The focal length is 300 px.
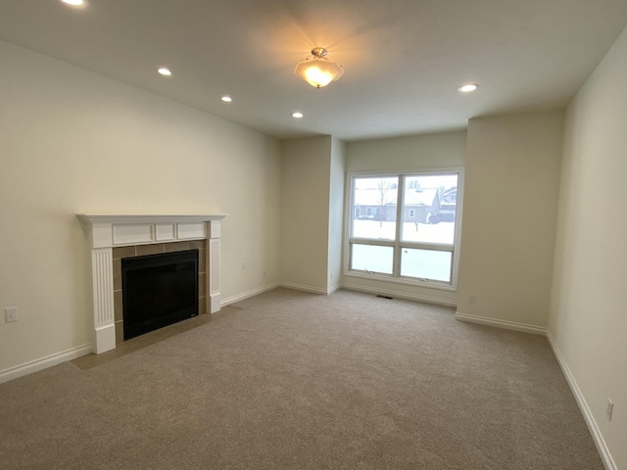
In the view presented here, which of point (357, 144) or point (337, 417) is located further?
point (357, 144)

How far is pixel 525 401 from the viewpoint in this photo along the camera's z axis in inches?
91.2

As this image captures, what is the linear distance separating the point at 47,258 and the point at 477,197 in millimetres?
4732

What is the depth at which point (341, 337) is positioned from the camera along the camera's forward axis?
342 centimetres

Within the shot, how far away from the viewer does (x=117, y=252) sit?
120 inches

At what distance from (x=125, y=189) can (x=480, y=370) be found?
3991mm

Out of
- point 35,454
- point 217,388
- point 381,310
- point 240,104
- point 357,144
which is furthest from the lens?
point 357,144

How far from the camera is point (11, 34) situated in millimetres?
2219

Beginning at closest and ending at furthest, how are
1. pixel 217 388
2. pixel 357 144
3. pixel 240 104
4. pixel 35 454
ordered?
1. pixel 35 454
2. pixel 217 388
3. pixel 240 104
4. pixel 357 144

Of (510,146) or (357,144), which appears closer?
(510,146)

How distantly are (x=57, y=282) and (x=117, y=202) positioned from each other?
3.00 feet

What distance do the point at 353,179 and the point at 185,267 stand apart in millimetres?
3224

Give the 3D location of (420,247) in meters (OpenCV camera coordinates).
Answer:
(1.80, 0.21, 4.96)

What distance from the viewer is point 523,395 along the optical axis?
241cm

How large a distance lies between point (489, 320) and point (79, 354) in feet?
15.4

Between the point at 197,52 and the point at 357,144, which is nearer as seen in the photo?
the point at 197,52

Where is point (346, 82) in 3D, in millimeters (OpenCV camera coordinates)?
(320, -1486, 2891)

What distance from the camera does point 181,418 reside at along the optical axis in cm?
204

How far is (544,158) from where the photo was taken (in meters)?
3.54

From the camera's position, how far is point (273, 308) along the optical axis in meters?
4.32

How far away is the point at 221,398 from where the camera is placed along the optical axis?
227 centimetres

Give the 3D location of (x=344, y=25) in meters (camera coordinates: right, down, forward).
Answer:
(0.21, -1.42, 2.01)

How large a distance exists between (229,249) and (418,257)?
3093 mm
